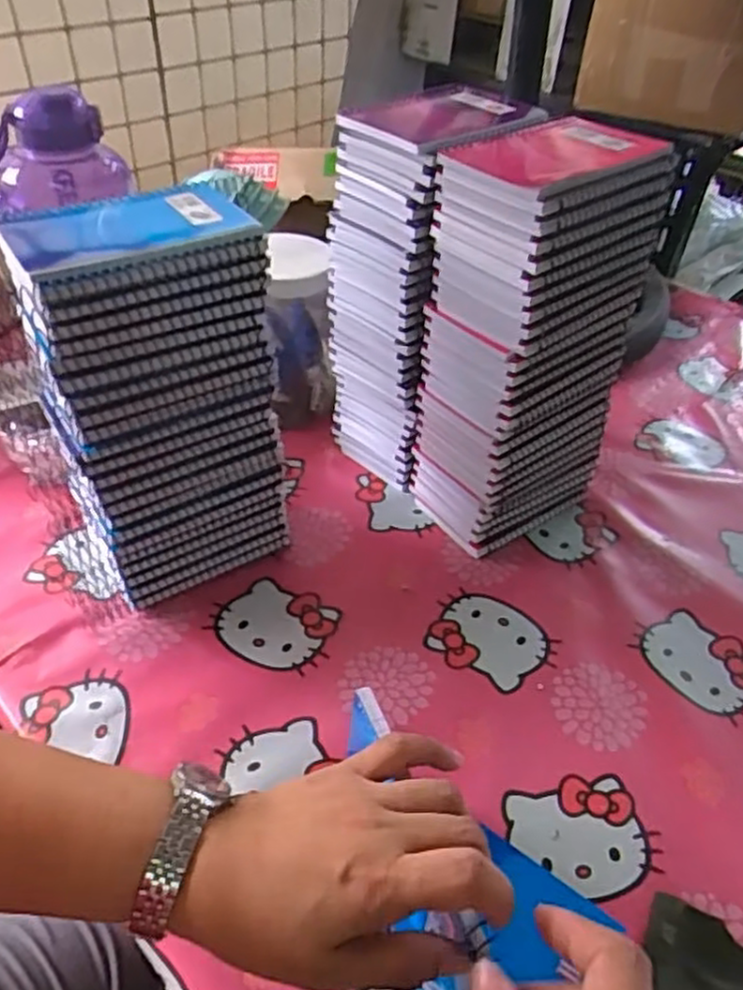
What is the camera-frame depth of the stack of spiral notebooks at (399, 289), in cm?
60.8
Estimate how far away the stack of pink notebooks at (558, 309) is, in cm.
55.3
